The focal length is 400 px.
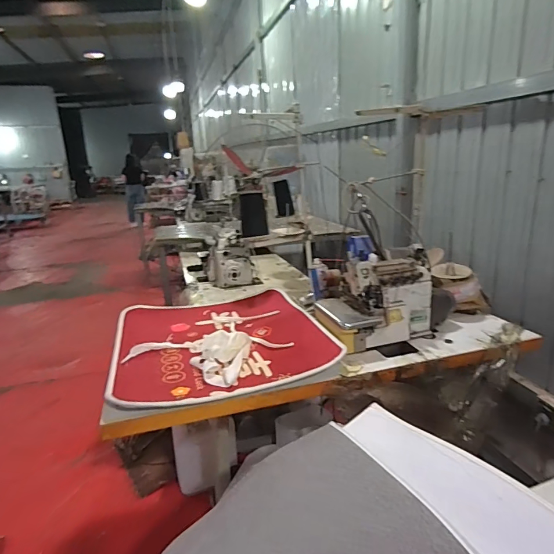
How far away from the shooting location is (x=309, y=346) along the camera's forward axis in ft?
3.483

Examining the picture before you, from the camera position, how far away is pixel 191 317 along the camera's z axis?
1332 millimetres

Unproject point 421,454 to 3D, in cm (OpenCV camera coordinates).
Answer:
(23.0, 28.2, 62.8)

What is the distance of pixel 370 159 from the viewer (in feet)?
7.775

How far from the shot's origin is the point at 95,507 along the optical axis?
1525 millimetres

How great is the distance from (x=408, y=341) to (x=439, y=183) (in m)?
0.860

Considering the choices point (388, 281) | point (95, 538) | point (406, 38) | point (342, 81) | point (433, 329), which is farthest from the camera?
point (342, 81)

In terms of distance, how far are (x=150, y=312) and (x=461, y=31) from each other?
1523 millimetres

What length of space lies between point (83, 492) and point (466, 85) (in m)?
2.181

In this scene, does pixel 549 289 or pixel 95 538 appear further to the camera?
pixel 95 538

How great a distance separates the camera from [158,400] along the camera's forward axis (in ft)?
2.896

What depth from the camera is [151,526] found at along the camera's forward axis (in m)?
1.414

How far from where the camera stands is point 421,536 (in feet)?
1.630

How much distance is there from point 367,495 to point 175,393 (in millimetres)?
493

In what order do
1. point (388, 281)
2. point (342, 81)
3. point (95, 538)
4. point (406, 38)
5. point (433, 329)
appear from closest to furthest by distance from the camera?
1. point (388, 281)
2. point (433, 329)
3. point (95, 538)
4. point (406, 38)
5. point (342, 81)

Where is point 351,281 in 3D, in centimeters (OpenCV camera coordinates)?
(21.2, 1.2, 113.2)

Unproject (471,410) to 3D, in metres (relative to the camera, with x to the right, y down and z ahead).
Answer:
(0.555, 0.381, 1.131)

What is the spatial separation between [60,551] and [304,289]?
1.259 meters

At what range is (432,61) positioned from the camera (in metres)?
1.628

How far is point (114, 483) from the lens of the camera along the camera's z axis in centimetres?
163.2

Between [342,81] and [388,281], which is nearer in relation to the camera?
[388,281]

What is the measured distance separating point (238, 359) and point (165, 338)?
28.5 centimetres
